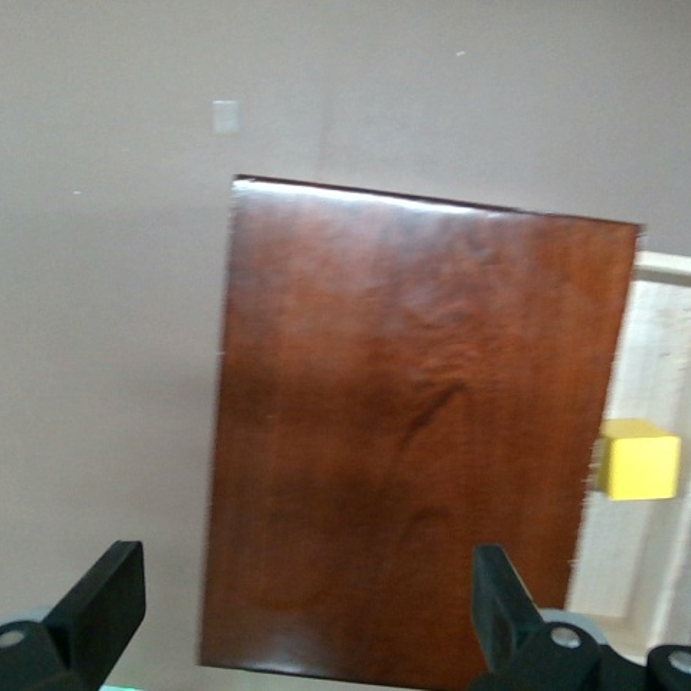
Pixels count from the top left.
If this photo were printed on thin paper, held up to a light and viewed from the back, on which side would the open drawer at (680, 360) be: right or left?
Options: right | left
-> left
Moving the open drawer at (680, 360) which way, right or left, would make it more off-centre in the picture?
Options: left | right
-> right
